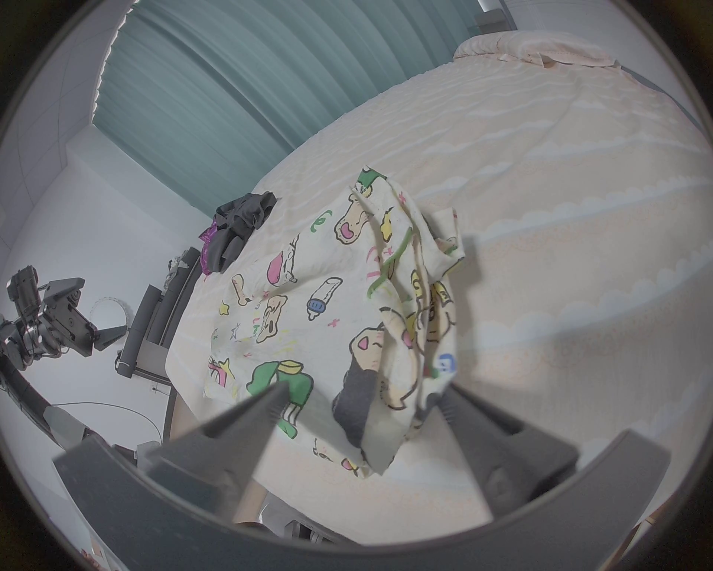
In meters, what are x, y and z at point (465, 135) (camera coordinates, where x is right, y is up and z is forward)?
(0.144, 0.198, 0.191)

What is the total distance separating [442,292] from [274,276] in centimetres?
13.6

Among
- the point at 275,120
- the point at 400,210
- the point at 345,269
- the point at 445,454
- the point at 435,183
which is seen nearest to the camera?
the point at 445,454

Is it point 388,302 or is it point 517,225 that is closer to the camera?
point 388,302

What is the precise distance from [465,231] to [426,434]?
0.468ft

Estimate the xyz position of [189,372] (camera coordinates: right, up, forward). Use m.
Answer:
(-0.403, -0.209, 0.351)

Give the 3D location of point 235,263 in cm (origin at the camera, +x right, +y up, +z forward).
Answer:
(-34.0, 6.4, 48.5)

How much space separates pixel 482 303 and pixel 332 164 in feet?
1.455

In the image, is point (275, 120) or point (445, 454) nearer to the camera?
point (445, 454)

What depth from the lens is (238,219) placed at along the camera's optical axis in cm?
50.0

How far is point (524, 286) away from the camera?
96mm

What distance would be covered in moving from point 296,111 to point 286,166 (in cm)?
73.7

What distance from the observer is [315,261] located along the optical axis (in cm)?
14.5

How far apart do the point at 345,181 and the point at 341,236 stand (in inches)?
8.89

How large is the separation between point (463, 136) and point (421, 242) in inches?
8.81

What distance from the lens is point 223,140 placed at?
1.252 m

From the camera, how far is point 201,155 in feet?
4.411

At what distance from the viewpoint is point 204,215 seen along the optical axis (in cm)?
201.0

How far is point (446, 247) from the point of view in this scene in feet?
0.333

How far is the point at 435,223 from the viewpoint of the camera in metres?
0.115

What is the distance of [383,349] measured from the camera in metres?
0.086

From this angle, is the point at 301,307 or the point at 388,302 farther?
the point at 301,307

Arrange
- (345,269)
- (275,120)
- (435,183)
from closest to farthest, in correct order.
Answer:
(345,269)
(435,183)
(275,120)
